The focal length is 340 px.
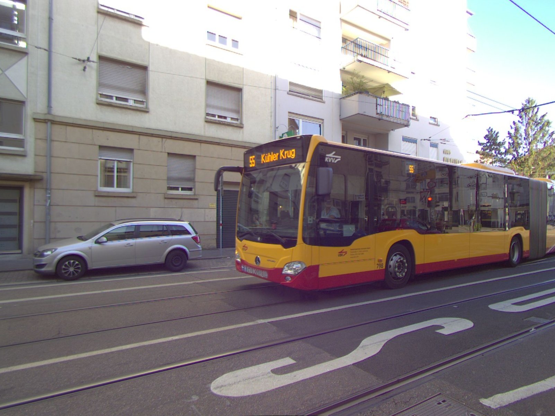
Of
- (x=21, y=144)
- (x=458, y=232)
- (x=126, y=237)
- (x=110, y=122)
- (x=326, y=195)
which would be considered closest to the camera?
(x=326, y=195)

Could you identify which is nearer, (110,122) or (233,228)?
(110,122)

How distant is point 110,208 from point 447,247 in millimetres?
11462

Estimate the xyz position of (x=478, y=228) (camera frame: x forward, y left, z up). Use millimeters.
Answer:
(9034, -5382, -521)

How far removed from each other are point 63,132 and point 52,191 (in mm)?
2005

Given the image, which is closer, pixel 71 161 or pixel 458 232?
pixel 458 232

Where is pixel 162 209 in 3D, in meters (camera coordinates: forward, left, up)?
(13.93, 4.65, -0.04)

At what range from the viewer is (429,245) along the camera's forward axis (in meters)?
7.79

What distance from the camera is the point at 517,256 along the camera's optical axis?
11.0m

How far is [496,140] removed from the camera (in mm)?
57274

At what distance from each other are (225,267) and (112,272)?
3159 mm

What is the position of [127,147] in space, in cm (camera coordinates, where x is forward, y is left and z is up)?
(1343, 583, 225)

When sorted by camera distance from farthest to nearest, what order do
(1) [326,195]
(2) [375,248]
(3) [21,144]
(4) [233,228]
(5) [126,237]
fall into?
(4) [233,228]
(3) [21,144]
(5) [126,237]
(2) [375,248]
(1) [326,195]

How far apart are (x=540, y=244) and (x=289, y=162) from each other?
1057cm

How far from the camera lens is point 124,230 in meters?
11.0

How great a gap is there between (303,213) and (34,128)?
10.2 m

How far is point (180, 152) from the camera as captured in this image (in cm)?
1454

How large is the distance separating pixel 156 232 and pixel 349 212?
5.89 metres

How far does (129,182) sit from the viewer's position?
13.5m

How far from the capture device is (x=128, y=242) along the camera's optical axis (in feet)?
31.6

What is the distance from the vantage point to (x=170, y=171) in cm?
1434

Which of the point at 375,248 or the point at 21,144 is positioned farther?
the point at 21,144

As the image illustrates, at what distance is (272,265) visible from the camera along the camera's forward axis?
7.27 m
